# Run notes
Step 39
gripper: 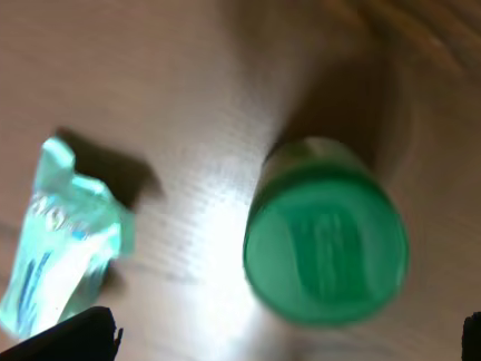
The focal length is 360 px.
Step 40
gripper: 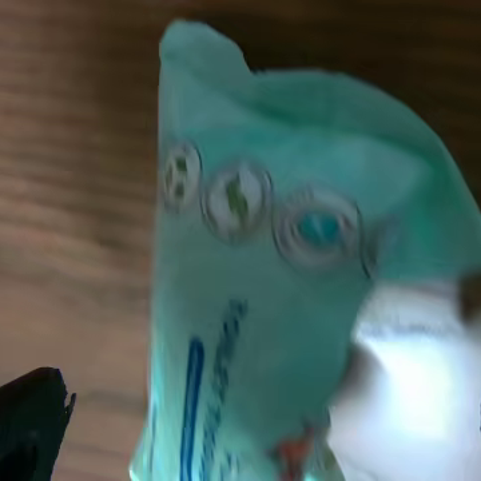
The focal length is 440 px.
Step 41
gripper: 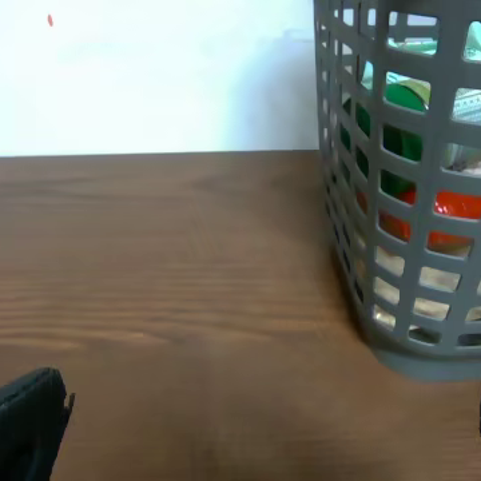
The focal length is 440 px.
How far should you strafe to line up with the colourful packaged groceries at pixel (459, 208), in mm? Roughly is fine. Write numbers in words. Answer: Right: eighty-six millimetres.
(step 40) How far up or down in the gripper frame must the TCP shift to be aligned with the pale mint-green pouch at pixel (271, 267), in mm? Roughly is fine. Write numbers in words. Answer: Up: thirty-seven millimetres.
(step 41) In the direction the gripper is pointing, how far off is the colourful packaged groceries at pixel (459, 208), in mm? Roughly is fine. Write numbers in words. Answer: One hundred seventeen millimetres.
